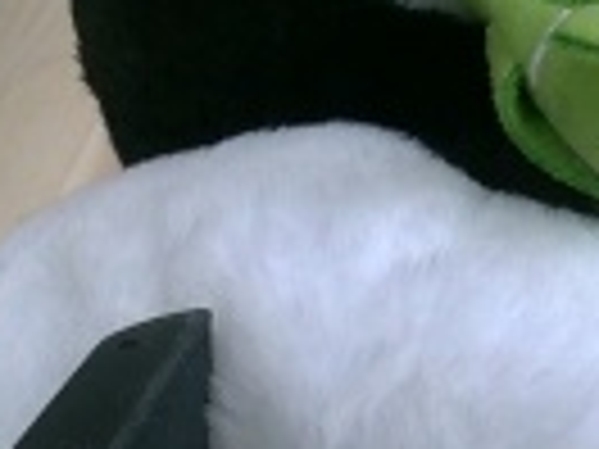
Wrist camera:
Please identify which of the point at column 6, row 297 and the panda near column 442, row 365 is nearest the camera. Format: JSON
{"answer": "panda near column 442, row 365"}
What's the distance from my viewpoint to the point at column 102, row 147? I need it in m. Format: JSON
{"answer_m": 0.253}
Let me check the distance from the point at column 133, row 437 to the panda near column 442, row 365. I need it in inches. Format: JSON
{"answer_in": 1.1}
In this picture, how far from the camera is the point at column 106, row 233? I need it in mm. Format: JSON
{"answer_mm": 104}
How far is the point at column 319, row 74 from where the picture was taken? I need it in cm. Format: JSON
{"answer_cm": 12.1}
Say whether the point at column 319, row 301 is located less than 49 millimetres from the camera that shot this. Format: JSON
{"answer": false}
